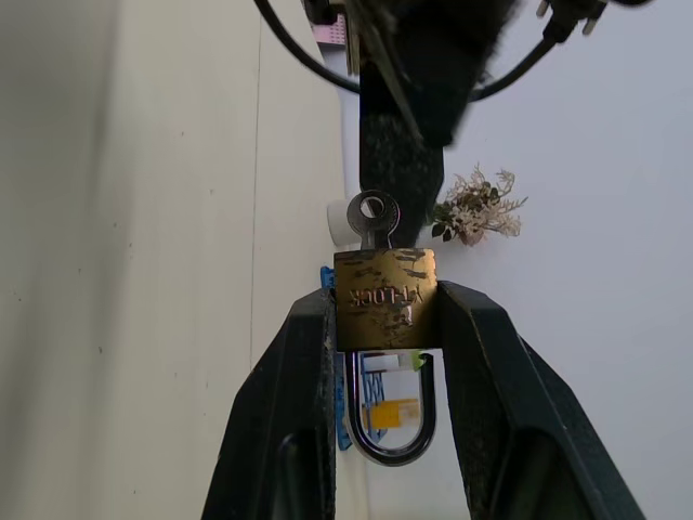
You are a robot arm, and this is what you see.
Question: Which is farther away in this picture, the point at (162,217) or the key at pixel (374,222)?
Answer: the point at (162,217)

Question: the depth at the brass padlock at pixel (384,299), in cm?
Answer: 9.4 centimeters

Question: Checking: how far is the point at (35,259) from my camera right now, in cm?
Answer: 15.0 centimeters

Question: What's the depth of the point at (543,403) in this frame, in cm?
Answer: 6.3 centimeters

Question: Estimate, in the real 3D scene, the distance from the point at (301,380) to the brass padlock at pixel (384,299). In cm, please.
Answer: 3.3 centimeters

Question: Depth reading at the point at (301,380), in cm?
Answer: 6.7 centimeters

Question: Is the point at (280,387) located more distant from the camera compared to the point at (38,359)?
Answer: nope

